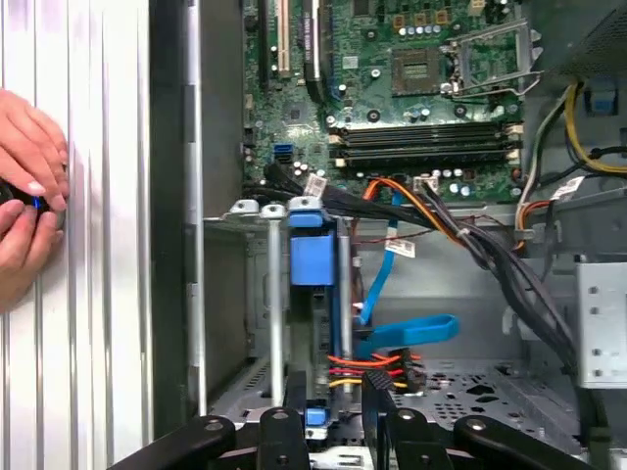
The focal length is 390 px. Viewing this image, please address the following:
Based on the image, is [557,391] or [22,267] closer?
[557,391]

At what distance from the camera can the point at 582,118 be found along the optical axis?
33.7 centimetres

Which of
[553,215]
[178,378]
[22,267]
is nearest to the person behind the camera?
[178,378]

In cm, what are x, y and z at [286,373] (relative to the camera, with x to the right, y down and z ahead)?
(-1.4, 7.5, 22.0)

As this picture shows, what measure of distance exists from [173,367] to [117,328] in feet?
0.768

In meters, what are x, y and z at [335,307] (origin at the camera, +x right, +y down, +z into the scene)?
(0.014, 0.038, 0.222)

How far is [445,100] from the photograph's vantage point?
1.126ft

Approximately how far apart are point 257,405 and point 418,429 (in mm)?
155

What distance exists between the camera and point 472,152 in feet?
1.045

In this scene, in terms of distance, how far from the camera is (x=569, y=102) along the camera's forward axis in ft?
1.023

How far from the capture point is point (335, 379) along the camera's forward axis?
0.210 meters

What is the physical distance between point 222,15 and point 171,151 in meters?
0.173

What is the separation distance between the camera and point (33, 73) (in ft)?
1.381

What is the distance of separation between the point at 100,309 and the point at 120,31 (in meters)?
0.295

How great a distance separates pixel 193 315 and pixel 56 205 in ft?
0.902

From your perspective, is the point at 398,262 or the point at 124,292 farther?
the point at 124,292

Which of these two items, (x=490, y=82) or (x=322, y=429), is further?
(x=490, y=82)

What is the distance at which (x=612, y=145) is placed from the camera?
1.091ft

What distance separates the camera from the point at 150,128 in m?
0.209

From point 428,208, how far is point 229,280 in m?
0.167

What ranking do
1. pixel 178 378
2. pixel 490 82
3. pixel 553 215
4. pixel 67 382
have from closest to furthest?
pixel 178 378
pixel 553 215
pixel 490 82
pixel 67 382

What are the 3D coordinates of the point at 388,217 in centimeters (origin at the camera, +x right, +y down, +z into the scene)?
(5.8, -1.7, 29.5)

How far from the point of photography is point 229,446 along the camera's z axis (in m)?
0.099
